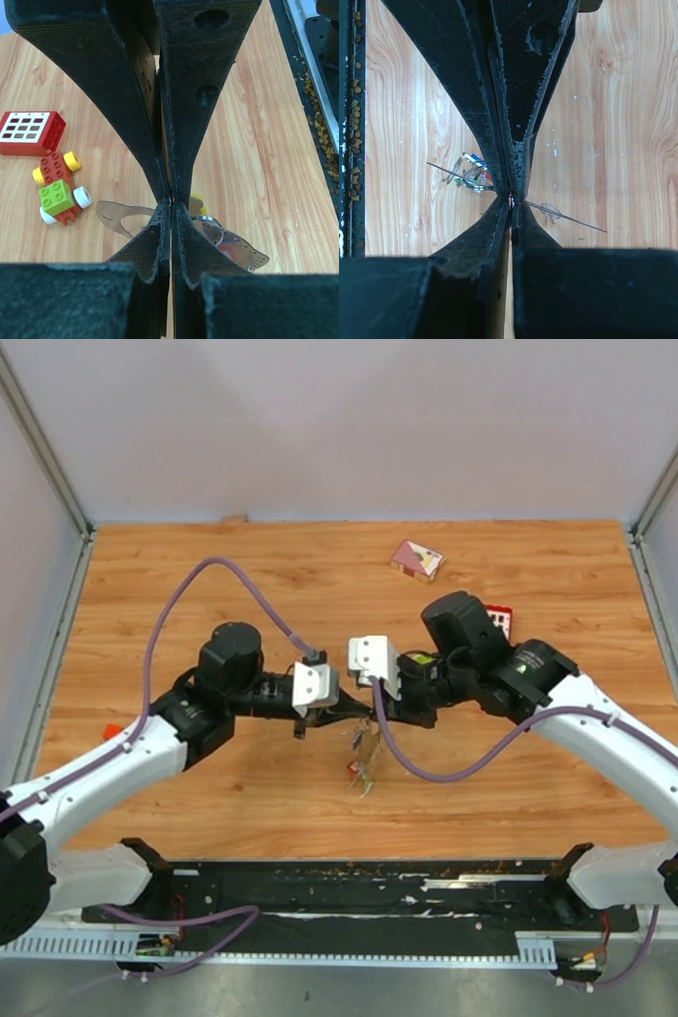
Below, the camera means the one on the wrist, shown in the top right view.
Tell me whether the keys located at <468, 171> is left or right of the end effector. Going by the photo, left.
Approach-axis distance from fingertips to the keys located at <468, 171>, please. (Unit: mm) Close to 132 mm.
